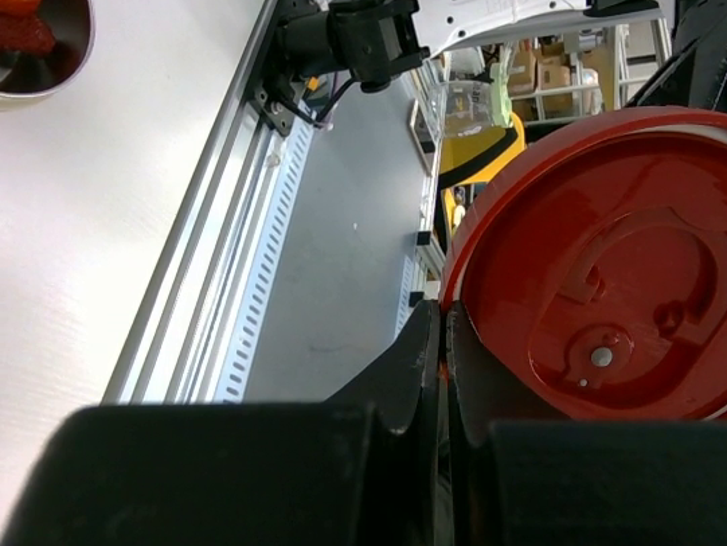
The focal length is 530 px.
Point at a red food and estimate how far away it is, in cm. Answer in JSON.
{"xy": [22, 34], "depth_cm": 26.8}
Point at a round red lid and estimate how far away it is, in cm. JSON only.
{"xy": [659, 265], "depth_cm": 14.5}
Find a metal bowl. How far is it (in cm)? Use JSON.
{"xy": [31, 78], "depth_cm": 28.0}
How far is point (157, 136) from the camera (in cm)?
39.5
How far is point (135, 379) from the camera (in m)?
0.363
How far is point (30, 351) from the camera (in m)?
0.296
